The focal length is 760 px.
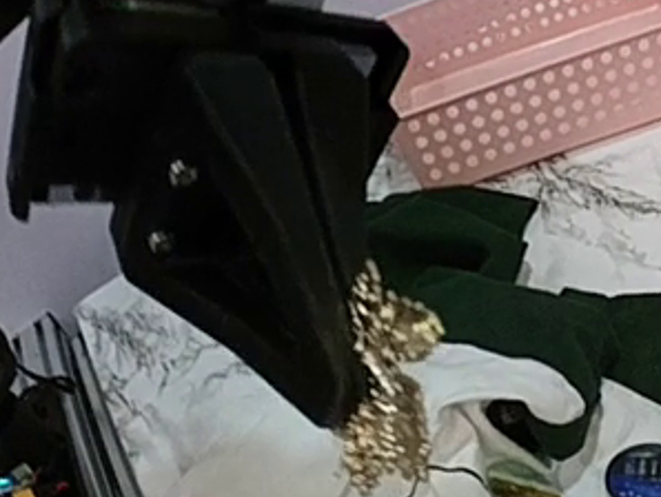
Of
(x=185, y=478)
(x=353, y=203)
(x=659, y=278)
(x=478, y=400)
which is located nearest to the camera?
(x=353, y=203)

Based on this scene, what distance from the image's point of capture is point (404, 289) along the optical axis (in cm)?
46.5

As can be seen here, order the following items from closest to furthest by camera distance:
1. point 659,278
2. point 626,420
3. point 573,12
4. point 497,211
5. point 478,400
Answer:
point 478,400 → point 626,420 → point 659,278 → point 497,211 → point 573,12

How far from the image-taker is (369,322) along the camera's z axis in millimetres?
145

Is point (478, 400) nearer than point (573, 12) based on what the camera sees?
Yes

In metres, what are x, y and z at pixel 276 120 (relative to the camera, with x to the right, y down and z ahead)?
(-0.012, -0.027, 0.159)

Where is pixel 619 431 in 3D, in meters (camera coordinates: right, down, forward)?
(0.147, 0.094, 0.361)

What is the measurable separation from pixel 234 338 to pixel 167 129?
0.161 ft

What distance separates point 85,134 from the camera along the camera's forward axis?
0.544 ft

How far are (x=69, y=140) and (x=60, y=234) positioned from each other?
1.944 feet

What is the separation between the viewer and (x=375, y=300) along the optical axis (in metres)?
0.147

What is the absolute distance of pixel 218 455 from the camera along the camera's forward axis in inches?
18.57

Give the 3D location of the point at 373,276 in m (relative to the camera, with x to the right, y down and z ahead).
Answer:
(0.009, 0.006, 0.152)

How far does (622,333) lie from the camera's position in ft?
1.323

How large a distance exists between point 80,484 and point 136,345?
0.444 ft

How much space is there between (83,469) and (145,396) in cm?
7.4

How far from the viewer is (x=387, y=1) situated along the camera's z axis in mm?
779

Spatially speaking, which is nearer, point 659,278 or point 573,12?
point 659,278

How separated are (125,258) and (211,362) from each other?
37.2 centimetres

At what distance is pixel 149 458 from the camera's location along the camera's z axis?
19.79 inches

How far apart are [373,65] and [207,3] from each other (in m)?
0.052

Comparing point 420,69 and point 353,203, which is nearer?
point 353,203

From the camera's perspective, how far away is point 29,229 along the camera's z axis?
2.311ft
